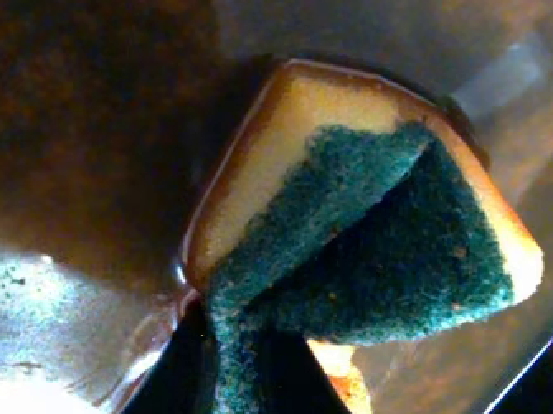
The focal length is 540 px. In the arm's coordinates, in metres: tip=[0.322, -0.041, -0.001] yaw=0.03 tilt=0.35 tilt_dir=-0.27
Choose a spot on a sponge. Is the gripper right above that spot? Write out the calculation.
Sponge: pixel (365, 221)
Spot straight below the gripper: (229, 329)
Error right in the image ≈ 0.024 m
Error up in the image ≈ 0.019 m
Image right, in the arm's axes = (cos(yaw), sin(yaw)) = (cos(0.03), sin(0.03)) = (1.000, 0.030)
Image up, in the arm's axes = (-sin(yaw), cos(yaw)) = (-0.030, 1.000)
Move = error right * image right + error up * image up = 0.024 * (1.000, 0.030) + 0.019 * (-0.030, 1.000) = (0.023, 0.020) m
Target = tip + move = (0.322, -0.041) + (0.023, 0.020) = (0.345, -0.021) m
Length of the move = sqrt(0.023^2 + 0.020^2) = 0.030 m
Lined up (within 0.02 m)? 0.030 >= 0.02, so no
